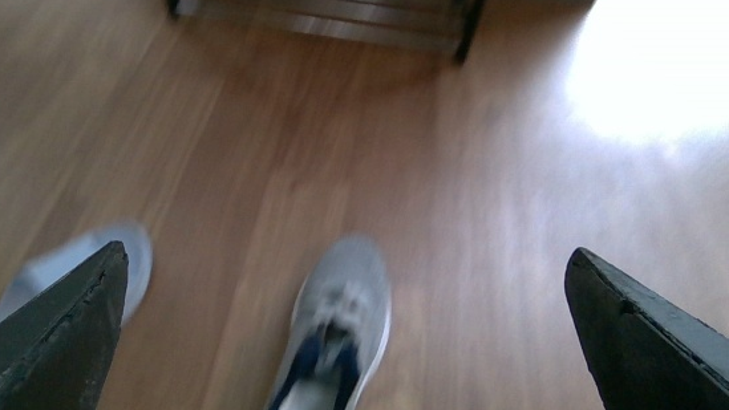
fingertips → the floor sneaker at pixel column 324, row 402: 40.1 cm
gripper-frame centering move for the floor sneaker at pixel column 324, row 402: 0.9 cm to the right / 34.7 cm down
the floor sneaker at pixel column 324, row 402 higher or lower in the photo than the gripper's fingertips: lower
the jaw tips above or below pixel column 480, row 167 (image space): below
